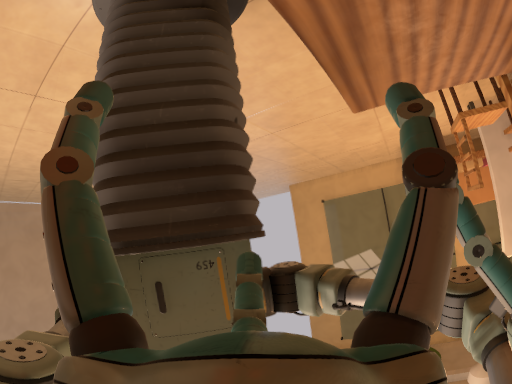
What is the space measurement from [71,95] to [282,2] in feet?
5.64

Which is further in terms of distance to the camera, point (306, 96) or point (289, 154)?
point (289, 154)

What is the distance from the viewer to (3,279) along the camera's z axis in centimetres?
300.0

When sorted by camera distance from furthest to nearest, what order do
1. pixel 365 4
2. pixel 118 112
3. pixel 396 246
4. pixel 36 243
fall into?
pixel 36 243, pixel 118 112, pixel 365 4, pixel 396 246

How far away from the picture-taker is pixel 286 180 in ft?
18.75

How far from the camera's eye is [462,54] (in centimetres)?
40.8

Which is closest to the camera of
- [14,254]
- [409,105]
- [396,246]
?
[396,246]

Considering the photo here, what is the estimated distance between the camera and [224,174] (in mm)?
409

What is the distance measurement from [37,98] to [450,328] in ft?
7.10

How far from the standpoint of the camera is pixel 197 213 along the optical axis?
39.4cm

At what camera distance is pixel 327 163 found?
4.67 m

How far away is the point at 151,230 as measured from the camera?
37.4cm

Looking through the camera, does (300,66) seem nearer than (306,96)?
Yes

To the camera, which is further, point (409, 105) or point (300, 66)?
point (300, 66)

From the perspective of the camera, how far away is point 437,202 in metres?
0.06

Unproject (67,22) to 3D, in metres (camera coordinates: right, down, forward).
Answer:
(-0.874, -0.786, 0.838)

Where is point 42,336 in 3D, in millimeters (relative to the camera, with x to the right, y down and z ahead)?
(-239, 161, 199)

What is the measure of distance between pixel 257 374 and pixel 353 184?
5.95m

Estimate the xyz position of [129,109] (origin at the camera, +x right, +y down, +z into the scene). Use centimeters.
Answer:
(-21.2, -13.9, 39.9)

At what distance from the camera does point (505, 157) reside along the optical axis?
6.943 feet

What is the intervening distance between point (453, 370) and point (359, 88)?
16.766 feet

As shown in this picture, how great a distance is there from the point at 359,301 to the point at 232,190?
288 millimetres

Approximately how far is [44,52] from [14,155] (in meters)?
1.68
